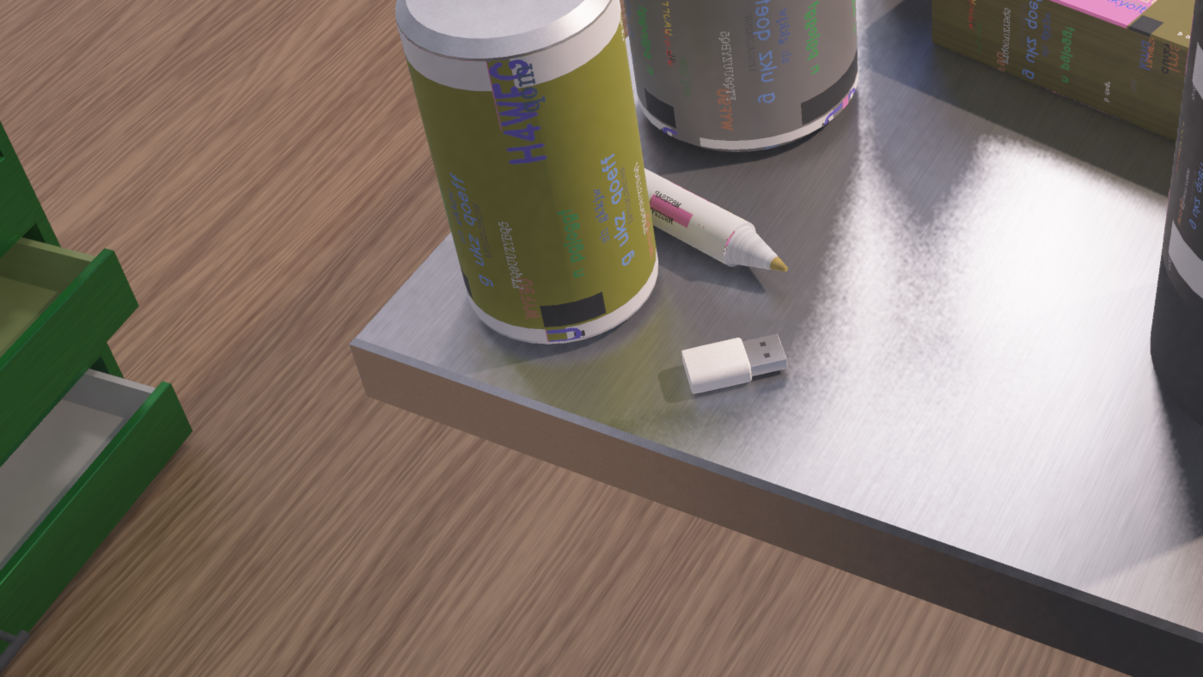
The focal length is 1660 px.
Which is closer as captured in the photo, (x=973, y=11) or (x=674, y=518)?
(x=973, y=11)

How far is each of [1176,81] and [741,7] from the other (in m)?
0.15

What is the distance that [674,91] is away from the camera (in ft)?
1.96

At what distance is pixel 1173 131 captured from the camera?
58.1 centimetres

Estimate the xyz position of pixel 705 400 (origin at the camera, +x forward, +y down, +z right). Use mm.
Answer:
(525, 20, 33)

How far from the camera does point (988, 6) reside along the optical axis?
0.61 meters

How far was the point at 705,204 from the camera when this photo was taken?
0.57 m

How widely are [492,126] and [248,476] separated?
1314 millimetres

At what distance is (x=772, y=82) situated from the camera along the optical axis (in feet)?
1.91

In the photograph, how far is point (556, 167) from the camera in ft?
1.63

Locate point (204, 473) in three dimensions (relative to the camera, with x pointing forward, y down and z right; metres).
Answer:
(1.751, 0.142, -0.418)

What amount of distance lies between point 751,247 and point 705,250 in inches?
0.70

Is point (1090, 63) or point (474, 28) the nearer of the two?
point (474, 28)

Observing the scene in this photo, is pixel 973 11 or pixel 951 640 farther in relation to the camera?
pixel 951 640

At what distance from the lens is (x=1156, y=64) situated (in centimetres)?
56.9

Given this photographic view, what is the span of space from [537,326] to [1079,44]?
22.0 centimetres

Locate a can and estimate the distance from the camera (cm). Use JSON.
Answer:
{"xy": [535, 160], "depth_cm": 49.4}

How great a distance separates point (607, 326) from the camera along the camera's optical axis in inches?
21.53
